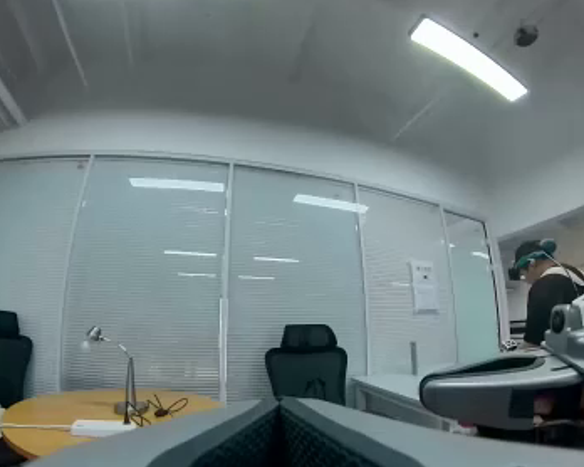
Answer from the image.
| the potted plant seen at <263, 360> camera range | potted plant not found |
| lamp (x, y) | <131, 388> |
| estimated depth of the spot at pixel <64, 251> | 1.38m |
